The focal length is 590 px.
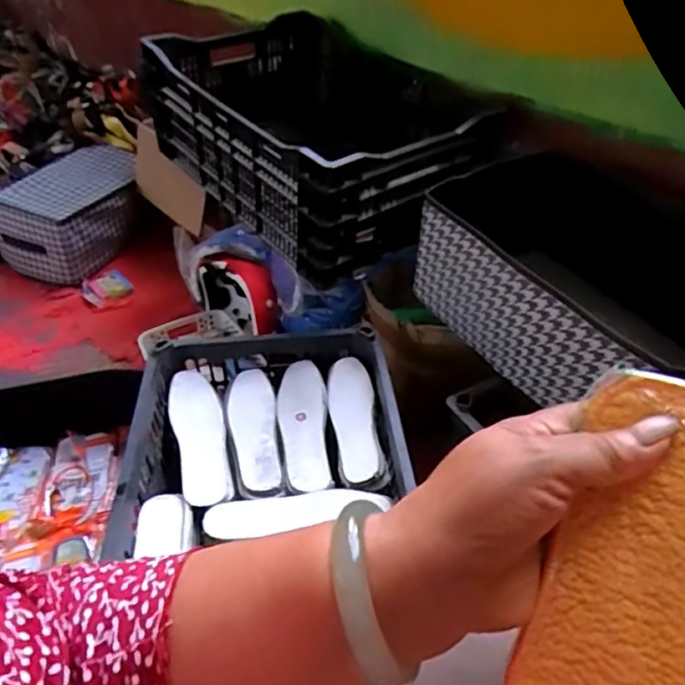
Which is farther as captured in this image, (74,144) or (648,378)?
(74,144)

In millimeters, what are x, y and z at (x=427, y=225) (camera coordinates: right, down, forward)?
(120, -165, 829)

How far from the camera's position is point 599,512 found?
0.795ft

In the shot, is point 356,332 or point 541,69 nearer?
point 356,332

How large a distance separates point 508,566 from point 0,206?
174.1cm

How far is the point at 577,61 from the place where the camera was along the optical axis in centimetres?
112.2

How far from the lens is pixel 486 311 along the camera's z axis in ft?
2.555

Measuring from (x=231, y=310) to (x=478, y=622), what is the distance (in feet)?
3.811

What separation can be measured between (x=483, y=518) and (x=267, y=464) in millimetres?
602

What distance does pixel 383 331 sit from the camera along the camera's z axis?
104.7 centimetres

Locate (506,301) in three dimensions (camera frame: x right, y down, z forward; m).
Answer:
(0.208, -0.052, 0.750)

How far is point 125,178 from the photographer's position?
1699 millimetres

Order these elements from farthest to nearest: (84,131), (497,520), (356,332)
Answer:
(84,131), (356,332), (497,520)

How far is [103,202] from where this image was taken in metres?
1.531

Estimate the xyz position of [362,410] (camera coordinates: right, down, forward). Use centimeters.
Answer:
(2.8, 9.6, 83.8)

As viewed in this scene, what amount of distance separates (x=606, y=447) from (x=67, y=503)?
3.052 ft

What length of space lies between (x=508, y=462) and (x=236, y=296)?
113.5cm

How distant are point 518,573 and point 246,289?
104.2 centimetres

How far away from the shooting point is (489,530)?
21.9 cm

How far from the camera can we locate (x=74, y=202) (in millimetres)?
1635

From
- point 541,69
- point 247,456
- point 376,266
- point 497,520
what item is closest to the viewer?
point 497,520

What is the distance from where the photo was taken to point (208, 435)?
2.719 ft
